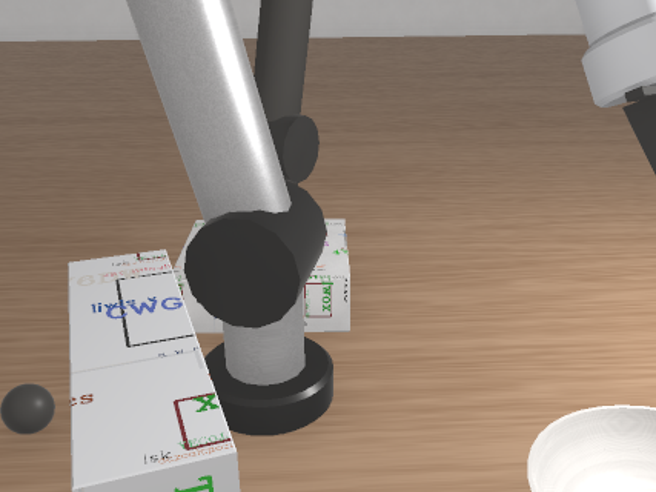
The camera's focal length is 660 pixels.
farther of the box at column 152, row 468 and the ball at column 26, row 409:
the ball
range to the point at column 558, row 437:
459 mm
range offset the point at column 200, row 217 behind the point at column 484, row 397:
409 mm
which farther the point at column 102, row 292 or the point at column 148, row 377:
the point at column 102, row 292
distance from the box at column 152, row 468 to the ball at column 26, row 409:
304 mm
